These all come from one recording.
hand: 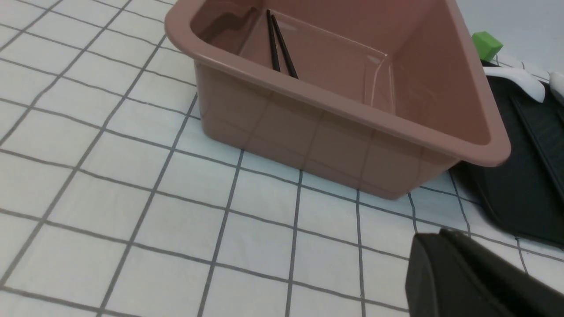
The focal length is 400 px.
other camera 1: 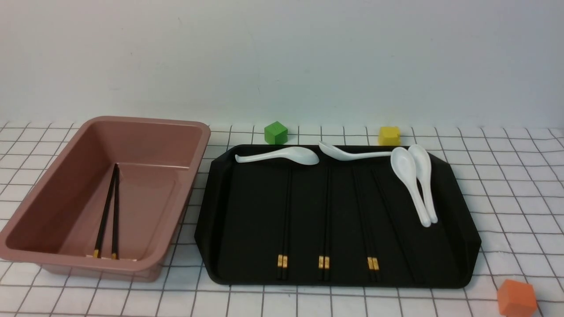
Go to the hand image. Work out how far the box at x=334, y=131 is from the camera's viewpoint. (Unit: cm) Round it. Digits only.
25
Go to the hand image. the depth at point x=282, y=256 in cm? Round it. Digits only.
25
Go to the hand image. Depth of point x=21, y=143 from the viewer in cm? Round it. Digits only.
24
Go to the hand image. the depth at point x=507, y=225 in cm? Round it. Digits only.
32
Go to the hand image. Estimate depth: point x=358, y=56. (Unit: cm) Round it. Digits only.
46
